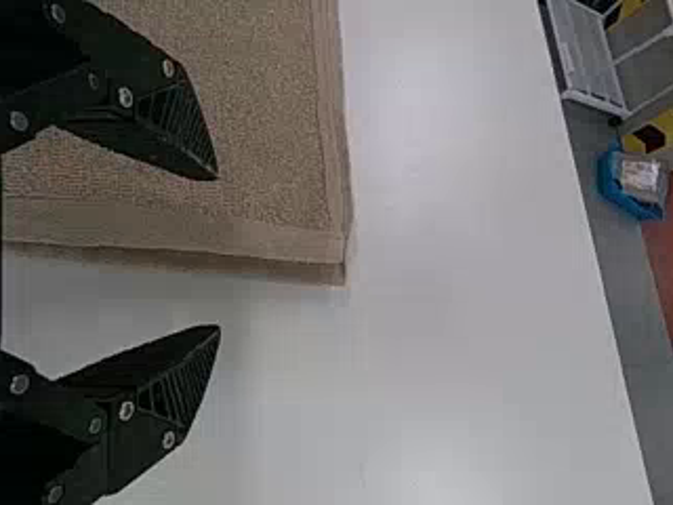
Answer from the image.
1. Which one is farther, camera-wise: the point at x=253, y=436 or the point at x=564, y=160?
point at x=564, y=160
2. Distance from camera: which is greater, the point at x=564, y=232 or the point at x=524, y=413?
point at x=564, y=232
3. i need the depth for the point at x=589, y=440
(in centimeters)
29.5
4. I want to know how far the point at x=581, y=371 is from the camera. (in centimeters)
31.1
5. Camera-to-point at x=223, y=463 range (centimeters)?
20.8
